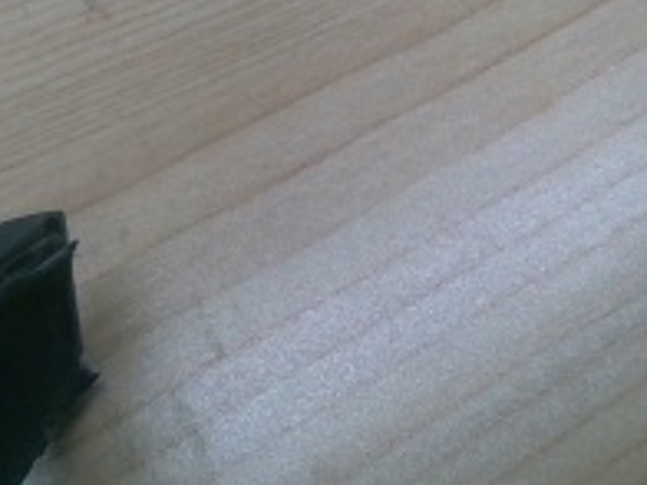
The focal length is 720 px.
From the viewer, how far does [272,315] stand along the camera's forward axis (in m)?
0.102

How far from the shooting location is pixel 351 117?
11.3cm

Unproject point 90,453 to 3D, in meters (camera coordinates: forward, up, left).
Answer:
(0.096, -0.027, 0.030)

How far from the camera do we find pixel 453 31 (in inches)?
4.68

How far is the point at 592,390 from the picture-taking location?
0.097 metres

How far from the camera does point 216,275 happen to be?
0.105m

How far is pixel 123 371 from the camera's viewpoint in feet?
0.328

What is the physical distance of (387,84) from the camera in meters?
0.115

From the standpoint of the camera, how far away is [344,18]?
0.121 m

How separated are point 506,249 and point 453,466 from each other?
0.103 feet

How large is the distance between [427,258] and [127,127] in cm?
5.2

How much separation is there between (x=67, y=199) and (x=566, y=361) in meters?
0.077

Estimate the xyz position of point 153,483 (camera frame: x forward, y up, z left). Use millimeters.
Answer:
(95, -31, 22)

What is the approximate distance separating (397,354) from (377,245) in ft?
0.053

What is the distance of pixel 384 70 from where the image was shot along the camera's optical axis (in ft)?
0.382

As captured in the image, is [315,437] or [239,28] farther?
[239,28]

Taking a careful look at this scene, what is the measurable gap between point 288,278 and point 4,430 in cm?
4.3

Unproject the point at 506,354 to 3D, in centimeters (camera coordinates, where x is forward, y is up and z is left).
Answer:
(9.9, -1.5, -2.5)

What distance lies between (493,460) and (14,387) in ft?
0.192

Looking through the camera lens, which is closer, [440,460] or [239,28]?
[440,460]
